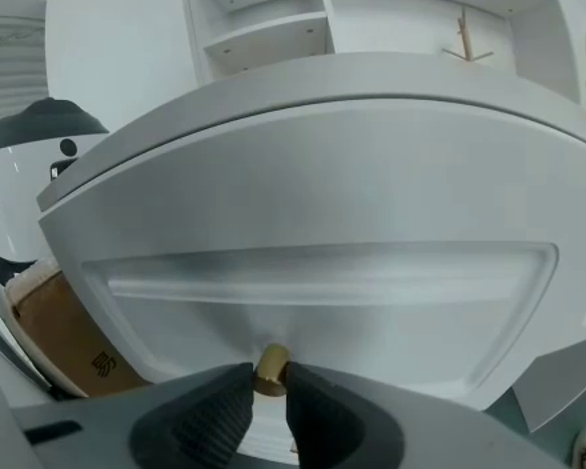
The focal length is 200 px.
- depth of the white desk drawer at 377,288 (centimetres): 10.0
- the small brass knob at 272,365 → the white desk drawer at 377,288 length (centimetres): 7.2
- straight-line distance the point at 244,139 to the point at 103,313 (centimetres): 18.0
- depth at the small brass knob at 272,365 (centimetres): 9.6
- sensor-to-point at 113,327 distance (centimetres): 12.0
- sensor-to-point at 360,203 distance (centimetres): 7.3
- the point at 244,139 distance to camera (centimetres): 7.0
- spatial distance the point at 445,219 to the point at 252,199 (centimetres): 7.6
